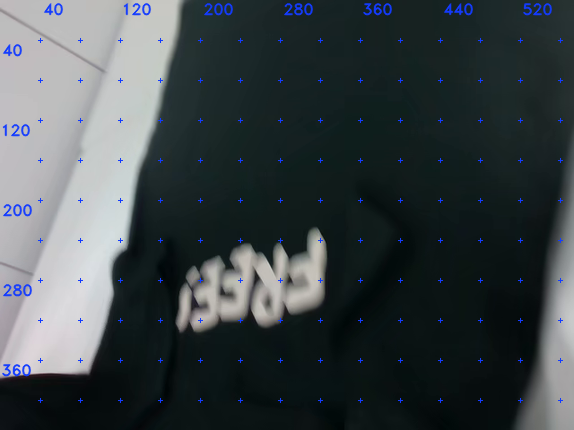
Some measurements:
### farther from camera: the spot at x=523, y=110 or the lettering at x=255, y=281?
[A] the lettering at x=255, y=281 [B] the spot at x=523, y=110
A

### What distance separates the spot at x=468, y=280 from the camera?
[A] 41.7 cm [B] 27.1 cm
B

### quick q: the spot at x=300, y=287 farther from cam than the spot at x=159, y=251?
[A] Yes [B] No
B

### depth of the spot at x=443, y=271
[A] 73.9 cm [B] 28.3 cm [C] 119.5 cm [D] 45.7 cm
B

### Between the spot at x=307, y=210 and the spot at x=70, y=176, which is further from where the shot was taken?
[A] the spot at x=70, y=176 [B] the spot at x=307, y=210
A

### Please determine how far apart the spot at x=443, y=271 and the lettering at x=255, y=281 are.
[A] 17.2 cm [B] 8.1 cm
A

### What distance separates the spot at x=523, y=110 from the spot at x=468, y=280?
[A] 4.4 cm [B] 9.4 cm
B

